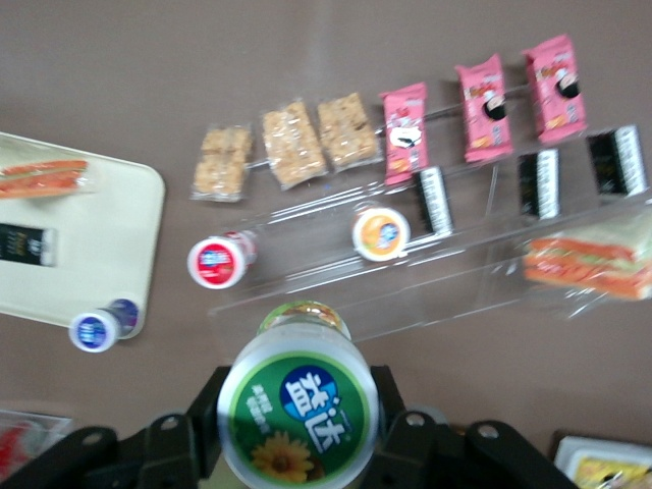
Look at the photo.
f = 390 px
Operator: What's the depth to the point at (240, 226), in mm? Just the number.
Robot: 580
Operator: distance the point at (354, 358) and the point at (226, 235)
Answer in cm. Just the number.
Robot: 34.9
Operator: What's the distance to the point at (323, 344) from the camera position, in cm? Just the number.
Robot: 12.9
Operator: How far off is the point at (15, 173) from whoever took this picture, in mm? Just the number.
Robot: 489
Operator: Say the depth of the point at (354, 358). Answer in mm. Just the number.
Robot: 131
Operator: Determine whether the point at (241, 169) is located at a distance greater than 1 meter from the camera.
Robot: Nope.
